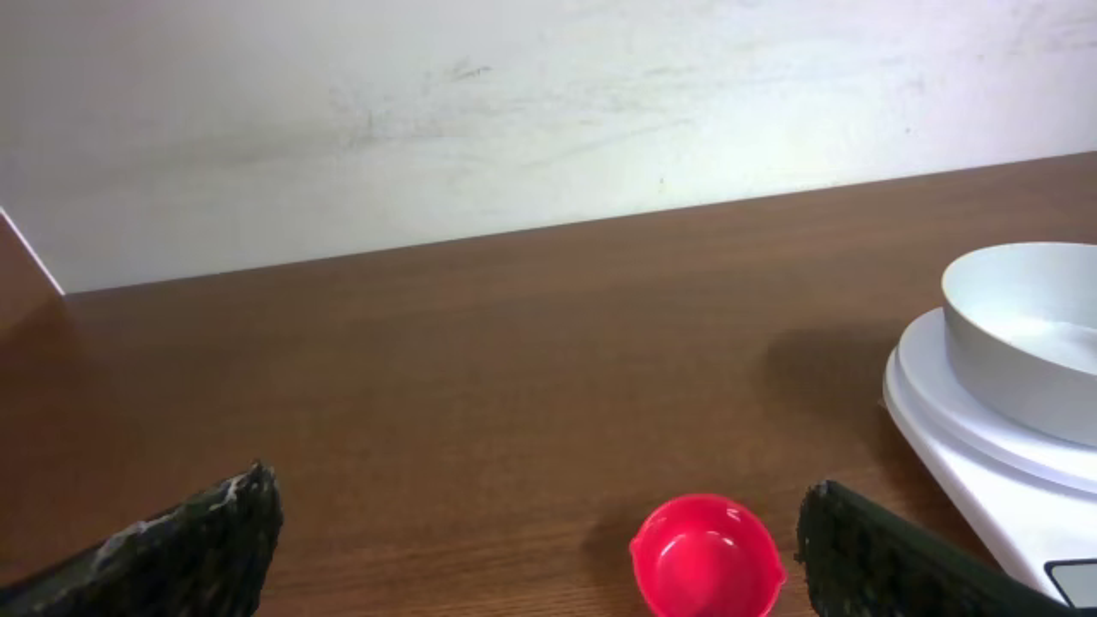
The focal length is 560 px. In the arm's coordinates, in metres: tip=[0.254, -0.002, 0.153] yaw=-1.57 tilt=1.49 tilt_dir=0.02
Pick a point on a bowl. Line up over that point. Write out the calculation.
Bowl: pixel (1019, 285)
Spot straight below the gripper: below the picture
Gap right in the picture ~ 0.242 m
Gap up in the picture ~ 0.201 m
Picture right, in the arm's axes = (cos(yaw), sin(yaw)) = (cos(-1.57), sin(-1.57)) = (0.001, -1.000)
Picture up, in the arm's axes = (-sin(yaw), cos(yaw)) = (1.000, 0.001)
Move = gap right * picture right + gap up * picture up = 0.242 * (0.001, -1.000) + 0.201 * (1.000, 0.001) = (0.201, -0.242) m
Goal = tip + move = (0.254, -0.002) + (0.201, -0.242) = (0.455, -0.244) m
Distance to move = sqrt(0.201**2 + (-0.242)**2) = 0.315 m
Already lined up (within 0.02 m)? 0.315 >= 0.02, so no
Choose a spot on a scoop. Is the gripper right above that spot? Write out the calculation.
Scoop: pixel (707, 563)
Spot straight below the gripper: below the picture
Gap right in the picture ~ 0.048 m
Gap up in the picture ~ 0.088 m
Picture right, in the arm's axes = (cos(yaw), sin(yaw)) = (cos(-1.57), sin(-1.57)) = (0.001, -1.000)
Picture up, in the arm's axes = (-sin(yaw), cos(yaw)) = (1.000, 0.001)
Move = gap right * picture right + gap up * picture up = 0.048 * (0.001, -1.000) + 0.088 * (1.000, 0.001) = (0.088, -0.048) m
Goal = tip + move = (0.254, -0.002) + (0.088, -0.048) = (0.342, -0.050) m
Distance to move = sqrt(0.088**2 + (-0.048)**2) = 0.100 m
Lined up (within 0.02 m)? 0.100 >= 0.02, so no
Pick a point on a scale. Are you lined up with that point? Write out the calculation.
Scale: pixel (1015, 473)
Spot straight below the gripper: below the picture
Gap right in the picture ~ 0.190 m
Gap up in the picture ~ 0.111 m
Picture right, in the arm's axes = (cos(yaw), sin(yaw)) = (cos(-1.57), sin(-1.57)) = (0.001, -1.000)
Picture up, in the arm's axes = (-sin(yaw), cos(yaw)) = (1.000, 0.001)
Move = gap right * picture right + gap up * picture up = 0.190 * (0.001, -1.000) + 0.111 * (1.000, 0.001) = (0.111, -0.190) m
Goal = tip + move = (0.254, -0.002) + (0.111, -0.190) = (0.365, -0.192) m
Distance to move = sqrt(0.111**2 + (-0.190)**2) = 0.220 m
Lined up (within 0.02 m)? 0.220 >= 0.02, so no
